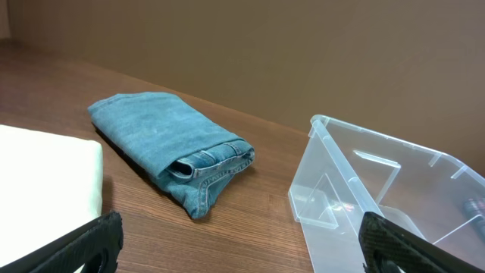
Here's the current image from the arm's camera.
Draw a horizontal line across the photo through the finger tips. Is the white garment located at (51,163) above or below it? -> In the photo, the white garment located at (51,163) is above the finger tips.
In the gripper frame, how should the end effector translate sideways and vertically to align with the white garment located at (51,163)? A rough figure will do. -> Move 179 mm to the left and 50 mm down.
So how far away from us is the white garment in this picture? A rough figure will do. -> Close to 228 mm.
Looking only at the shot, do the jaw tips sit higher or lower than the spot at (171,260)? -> In the shot, the jaw tips appear higher than the spot at (171,260).
